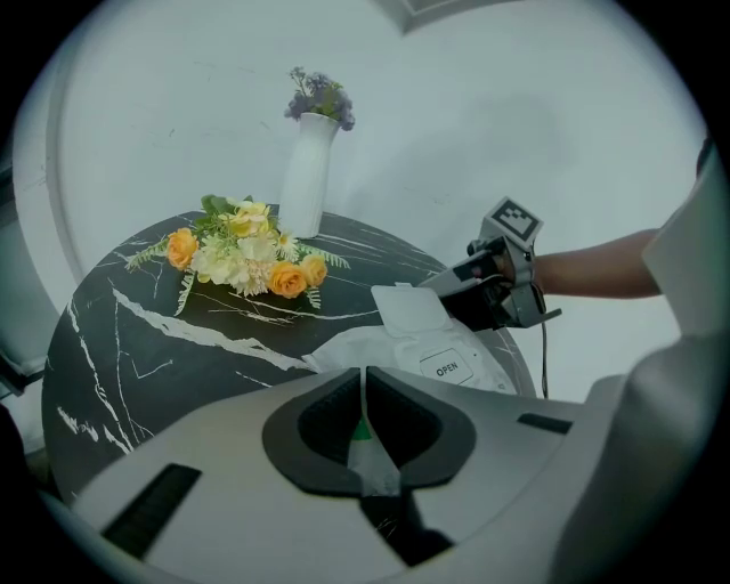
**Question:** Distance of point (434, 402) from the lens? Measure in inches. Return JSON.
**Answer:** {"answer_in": 2.5}

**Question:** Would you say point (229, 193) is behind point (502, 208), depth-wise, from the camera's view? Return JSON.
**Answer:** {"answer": true}

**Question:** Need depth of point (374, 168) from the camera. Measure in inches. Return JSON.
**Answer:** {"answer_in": 23.4}

